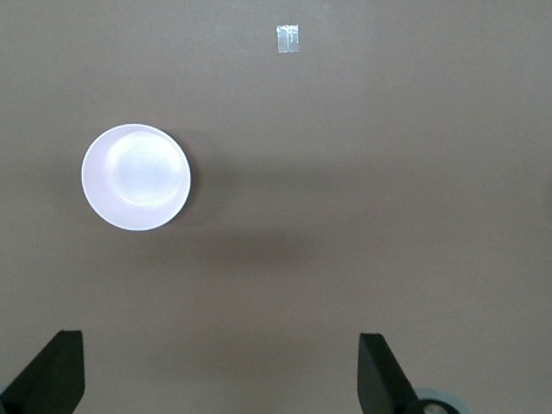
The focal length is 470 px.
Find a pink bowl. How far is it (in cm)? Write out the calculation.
Position in the image: (137, 178)
Opposite edges: (81, 177), (191, 177)
Apparent size = 191 - 81 = 110 px
Physical size ≈ 12.6 cm
Depth = focal length * physical size / apparent size = 470 * 12.6 / 110 = 53.8 cm
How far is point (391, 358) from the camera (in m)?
0.13
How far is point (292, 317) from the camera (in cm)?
60.2
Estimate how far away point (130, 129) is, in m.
0.54
